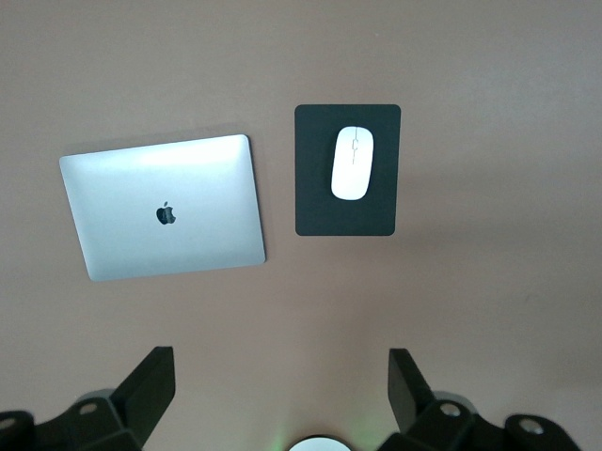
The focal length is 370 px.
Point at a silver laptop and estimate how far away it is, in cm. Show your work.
Pixel: (164, 209)
Opposite edges: (74, 220), (256, 198)
Apparent span = √((256 − 74)² + (220 − 198)²) = 183 px
Actual span ≈ 30.6 cm
Distance from the camera = focal length × actual span ÷ apparent span = 370 × 30.6 ÷ 183 = 61.9 cm
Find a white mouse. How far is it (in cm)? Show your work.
Pixel: (352, 166)
Opposite edges: (348, 199), (356, 127)
Apparent span = √((356 − 348)² + (199 − 127)²) = 72 px
Actual span ≈ 11.0 cm
Distance from the camera = focal length × actual span ÷ apparent span = 370 × 11.0 ÷ 72 = 56.5 cm
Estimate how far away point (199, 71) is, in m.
0.552
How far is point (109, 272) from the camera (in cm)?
61.9
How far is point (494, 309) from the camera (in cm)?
63.8
